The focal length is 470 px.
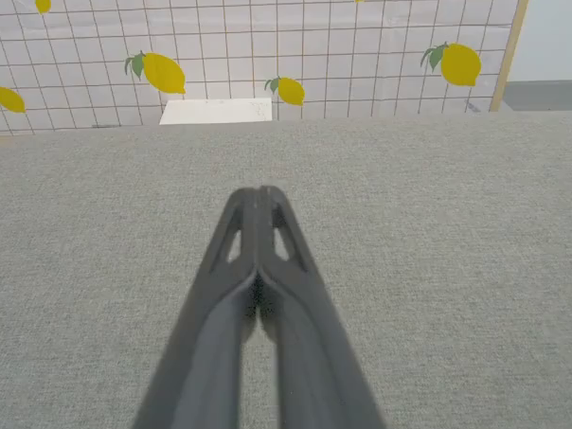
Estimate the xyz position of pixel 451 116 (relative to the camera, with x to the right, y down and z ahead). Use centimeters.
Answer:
(15.6, -9.4, 44.5)

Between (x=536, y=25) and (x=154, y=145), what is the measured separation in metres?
0.997

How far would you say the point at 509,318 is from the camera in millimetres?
255

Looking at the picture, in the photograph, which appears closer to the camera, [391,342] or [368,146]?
[391,342]

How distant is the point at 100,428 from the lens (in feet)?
0.699

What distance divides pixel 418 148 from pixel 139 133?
0.827 feet

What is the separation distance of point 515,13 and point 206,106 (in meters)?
0.605

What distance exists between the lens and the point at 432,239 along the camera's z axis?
0.982ft

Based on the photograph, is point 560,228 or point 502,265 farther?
point 560,228

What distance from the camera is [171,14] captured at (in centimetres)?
80.8

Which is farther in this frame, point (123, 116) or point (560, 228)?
point (123, 116)

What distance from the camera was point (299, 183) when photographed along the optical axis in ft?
1.134

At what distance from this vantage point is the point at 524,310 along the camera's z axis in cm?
25.9

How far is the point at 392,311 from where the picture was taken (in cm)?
25.8

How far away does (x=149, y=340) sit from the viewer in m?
0.246

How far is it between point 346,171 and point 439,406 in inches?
7.22

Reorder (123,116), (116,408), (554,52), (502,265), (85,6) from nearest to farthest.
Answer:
(116,408)
(502,265)
(85,6)
(123,116)
(554,52)

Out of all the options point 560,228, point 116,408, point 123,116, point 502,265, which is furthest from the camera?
point 123,116

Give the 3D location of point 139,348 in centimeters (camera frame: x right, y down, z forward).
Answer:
(-7.7, 7.0, 24.3)

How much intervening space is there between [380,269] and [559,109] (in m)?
1.140

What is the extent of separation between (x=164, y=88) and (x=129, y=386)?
0.781 m

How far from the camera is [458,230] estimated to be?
30.5 centimetres

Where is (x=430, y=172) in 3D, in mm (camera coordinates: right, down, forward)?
(108, -33, 358)
